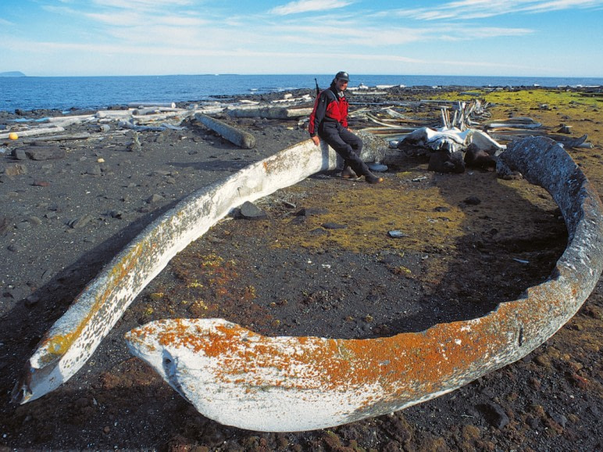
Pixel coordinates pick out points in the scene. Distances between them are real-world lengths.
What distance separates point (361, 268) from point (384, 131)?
7.34m

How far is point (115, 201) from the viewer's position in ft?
18.6

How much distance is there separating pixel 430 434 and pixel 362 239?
2.47 metres

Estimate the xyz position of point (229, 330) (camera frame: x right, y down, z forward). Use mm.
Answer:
(-299, 435, 1644)

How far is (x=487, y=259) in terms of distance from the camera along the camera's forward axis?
3690 millimetres

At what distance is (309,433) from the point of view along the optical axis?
6.41 ft

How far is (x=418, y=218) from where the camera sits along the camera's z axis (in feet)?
15.8

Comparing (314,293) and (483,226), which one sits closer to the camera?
(314,293)

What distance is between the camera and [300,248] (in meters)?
4.04

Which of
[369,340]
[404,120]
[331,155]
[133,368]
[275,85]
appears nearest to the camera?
[369,340]

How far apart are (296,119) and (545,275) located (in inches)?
517

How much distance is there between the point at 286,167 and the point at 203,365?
4837mm

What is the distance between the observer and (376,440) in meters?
1.90

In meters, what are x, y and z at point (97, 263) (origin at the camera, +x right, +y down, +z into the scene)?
(-1.95, 0.36, 3.82)

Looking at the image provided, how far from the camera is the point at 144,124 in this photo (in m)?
14.1

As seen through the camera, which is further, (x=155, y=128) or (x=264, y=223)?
(x=155, y=128)

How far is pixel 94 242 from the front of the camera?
170 inches

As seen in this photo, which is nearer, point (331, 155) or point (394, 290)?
point (394, 290)

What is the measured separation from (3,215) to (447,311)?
5.34 m

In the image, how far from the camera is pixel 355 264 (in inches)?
145

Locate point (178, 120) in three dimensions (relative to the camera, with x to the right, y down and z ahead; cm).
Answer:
(-466, -401, 1508)

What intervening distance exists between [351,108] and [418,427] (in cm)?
1912

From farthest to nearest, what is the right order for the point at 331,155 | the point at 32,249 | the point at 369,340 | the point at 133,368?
the point at 331,155
the point at 32,249
the point at 133,368
the point at 369,340
